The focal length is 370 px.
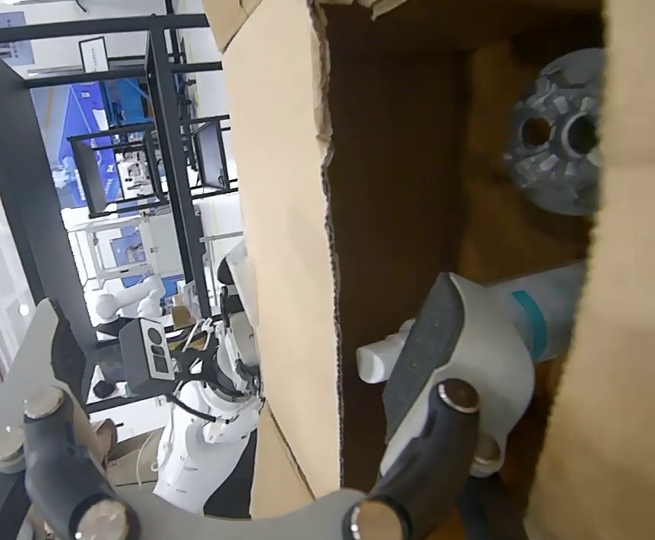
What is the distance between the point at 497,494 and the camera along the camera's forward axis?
0.085m

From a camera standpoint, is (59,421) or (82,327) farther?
(82,327)

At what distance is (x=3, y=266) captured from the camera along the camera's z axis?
424.8 centimetres

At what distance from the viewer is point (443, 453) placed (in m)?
0.072

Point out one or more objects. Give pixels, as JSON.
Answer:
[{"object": "white tube", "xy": [556, 304]}, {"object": "grey metal disc", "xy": [552, 143]}]

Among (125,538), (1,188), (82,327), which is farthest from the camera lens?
(82,327)

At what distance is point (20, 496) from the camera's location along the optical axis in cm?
6.6

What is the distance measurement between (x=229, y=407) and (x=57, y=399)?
341 mm

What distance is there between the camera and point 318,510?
0.065 m

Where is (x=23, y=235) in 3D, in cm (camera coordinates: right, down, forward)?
(-56.4, -6.0, 58.7)

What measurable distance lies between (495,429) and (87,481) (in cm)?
8.3

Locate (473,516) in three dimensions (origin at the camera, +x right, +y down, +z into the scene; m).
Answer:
(0.031, 0.053, 0.084)

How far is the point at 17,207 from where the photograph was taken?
57.4 cm

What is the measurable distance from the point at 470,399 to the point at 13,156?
830 millimetres

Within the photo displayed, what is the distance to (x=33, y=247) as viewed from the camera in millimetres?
607

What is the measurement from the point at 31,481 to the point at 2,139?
0.777m

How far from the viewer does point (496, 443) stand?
0.086 meters

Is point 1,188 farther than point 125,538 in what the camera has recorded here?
Yes
